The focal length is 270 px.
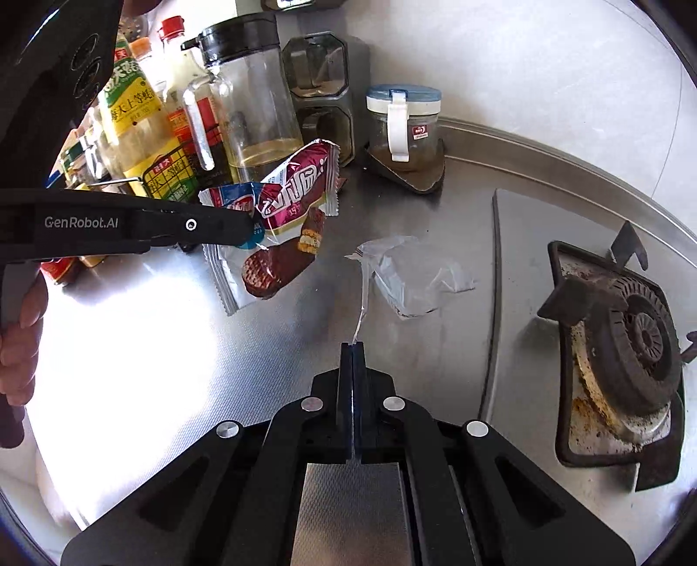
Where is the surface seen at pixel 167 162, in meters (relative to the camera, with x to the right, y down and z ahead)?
(-0.166, -0.115, 0.186)

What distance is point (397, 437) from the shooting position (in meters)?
0.067

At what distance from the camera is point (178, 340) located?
173 mm

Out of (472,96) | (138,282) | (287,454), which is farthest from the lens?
(472,96)

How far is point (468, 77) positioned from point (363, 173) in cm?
19.9

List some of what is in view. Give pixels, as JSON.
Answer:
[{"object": "crumpled clear plastic wrapper", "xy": [414, 274]}, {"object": "gas burner", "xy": [627, 344]}]

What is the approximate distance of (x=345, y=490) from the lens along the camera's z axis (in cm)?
10.8

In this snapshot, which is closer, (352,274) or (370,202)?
(352,274)

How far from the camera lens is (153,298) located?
20.1cm

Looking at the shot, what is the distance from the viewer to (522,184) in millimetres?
276

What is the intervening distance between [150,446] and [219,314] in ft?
0.376

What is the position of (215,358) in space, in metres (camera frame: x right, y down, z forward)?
(-0.090, 0.049, 0.162)

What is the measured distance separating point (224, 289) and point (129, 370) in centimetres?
12.9

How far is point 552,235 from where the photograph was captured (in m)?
0.200

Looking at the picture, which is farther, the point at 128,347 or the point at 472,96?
the point at 472,96

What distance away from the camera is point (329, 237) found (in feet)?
0.746

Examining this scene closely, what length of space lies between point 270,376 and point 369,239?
13.4 cm

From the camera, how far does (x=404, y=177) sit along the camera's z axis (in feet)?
0.857
